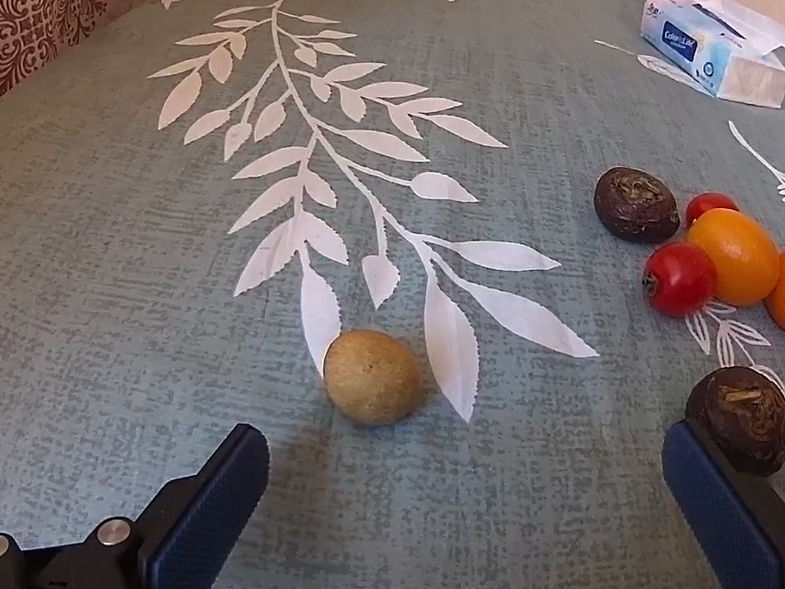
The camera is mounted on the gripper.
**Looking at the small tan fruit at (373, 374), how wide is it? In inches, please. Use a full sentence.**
In reality, the small tan fruit at (373, 374) is 1.1 inches wide.

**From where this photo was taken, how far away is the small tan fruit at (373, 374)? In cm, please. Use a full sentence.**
The distance from the camera to the small tan fruit at (373, 374) is 12.3 centimeters.

